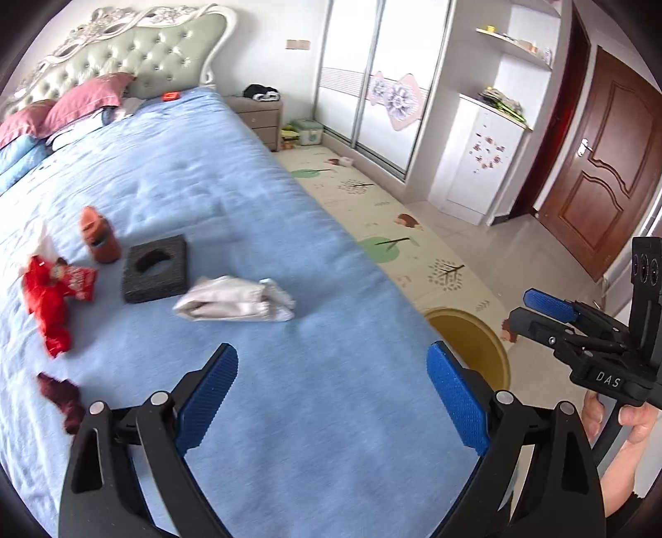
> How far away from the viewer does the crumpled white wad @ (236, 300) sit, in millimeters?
175
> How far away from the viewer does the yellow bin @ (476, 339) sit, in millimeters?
566
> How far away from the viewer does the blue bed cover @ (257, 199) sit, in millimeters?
327
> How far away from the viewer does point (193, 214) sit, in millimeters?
285
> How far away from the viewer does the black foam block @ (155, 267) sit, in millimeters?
212
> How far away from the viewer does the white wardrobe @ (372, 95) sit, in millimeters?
1333
